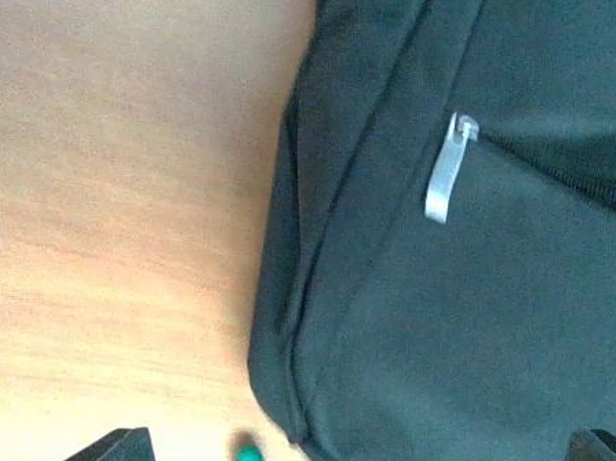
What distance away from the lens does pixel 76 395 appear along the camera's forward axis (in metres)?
0.190

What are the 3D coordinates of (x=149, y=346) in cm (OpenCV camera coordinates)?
(-5.8, 4.3, 20.0)

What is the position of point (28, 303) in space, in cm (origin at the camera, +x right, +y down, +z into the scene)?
(-9.4, 2.5, 18.8)

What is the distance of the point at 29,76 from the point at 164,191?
0.189ft

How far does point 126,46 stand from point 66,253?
0.260 ft

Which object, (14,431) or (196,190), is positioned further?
(196,190)

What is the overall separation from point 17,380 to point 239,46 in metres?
0.148

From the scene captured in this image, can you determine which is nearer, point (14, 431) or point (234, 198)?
point (14, 431)

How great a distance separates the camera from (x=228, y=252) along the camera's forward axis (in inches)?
8.47

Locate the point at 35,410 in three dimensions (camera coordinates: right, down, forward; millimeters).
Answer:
(-92, 61, 185)

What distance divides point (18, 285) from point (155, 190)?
5.6cm

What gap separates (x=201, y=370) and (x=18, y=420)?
6.1 cm

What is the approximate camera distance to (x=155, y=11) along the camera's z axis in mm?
214

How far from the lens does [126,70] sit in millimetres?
208

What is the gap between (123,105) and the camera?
206 millimetres

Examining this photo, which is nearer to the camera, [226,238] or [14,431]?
[14,431]

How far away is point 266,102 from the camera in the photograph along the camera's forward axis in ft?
0.747

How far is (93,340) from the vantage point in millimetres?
194

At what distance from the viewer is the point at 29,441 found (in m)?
0.183

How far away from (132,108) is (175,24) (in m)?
0.038

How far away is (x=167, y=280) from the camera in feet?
0.673
